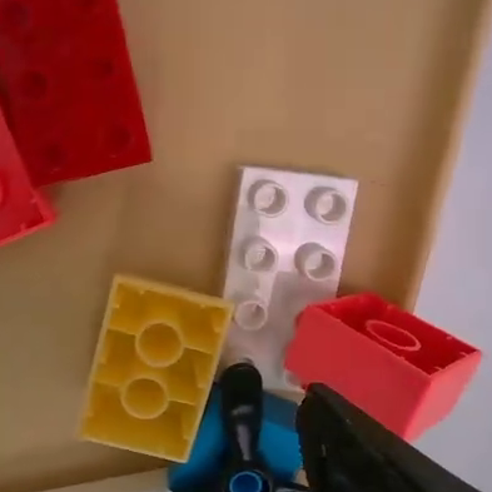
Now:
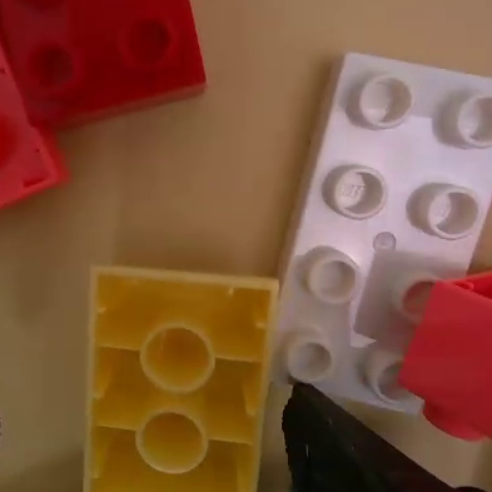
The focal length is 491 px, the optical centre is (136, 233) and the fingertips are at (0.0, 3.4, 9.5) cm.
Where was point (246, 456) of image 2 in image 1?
[190, 413]
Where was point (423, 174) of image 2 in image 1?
[299, 241]
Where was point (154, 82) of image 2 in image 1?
[120, 165]
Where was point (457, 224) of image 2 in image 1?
[323, 272]
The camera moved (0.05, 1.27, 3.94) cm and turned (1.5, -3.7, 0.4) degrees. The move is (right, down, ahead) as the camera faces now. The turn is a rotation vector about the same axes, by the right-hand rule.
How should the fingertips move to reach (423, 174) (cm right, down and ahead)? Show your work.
In image 1: (299, 241)
Lens distortion: small
Corrected for the turn = (299, 241) rotated by (-1.5, 3.7, -0.4) degrees = (335, 253)
Parallax in x = 335 - 423 = -88 px
Pixels from centre = 335 - 136 = 199 px
Depth = (focal length · move right - pixels from centre · move ahead) / parallax = (491 · 0.05 - 199 · 3.94) / (-88) = (24.55 - 784.06) / (-88) = -759.51 / (-88) = 8.6 cm
Right of the camera = (x - centre x) · depth / focal length = (423 - 136) · 8.6 / 491 = 5.0 cm
Down from the camera = (y - centre y) · depth / focal length = (174 - 233) · 8.6 / 491 = -1.0 cm
From the fingertips = (right, down, depth) - fingertips = (5.0, -1.0, 8.6) - (0.0, 3.4, 9.5) = (5.0, -4.4, -0.9) cm
Would the fingertips close on that exact spot? no
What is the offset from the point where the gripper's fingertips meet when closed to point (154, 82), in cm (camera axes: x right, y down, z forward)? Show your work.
In image 1: (120, 165)
Lens distortion: small
Corrected for the turn = (120, 165) rotated by (-1.5, 3.7, -0.4) degrees = (151, 178)
Parallax in y = 178 - 82 = 96 px
Pixels from centre = 178 - 233 = -55 px
Depth = (focal length · move down - pixels from centre · move ahead) / parallax = (491 · 1.27 - (-55) · 3.94) / 96 = (623.57 - (-216.7)) / 96 = 840.27 / 96 = 8.8 cm
Right of the camera = (x - centre x) · depth / focal length = (154 - 136) · 8.8 / 491 = 0.3 cm
Down from the camera = (y - centre y) · depth / focal length = (82 - 233) · 8.8 / 491 = -2.7 cm
From the fingertips = (right, down, depth) - fingertips = (0.3, -2.7, 8.8) - (0.0, 3.4, 9.5) = (0.3, -6.1, -0.7) cm
Would the fingertips close on that exact spot? no
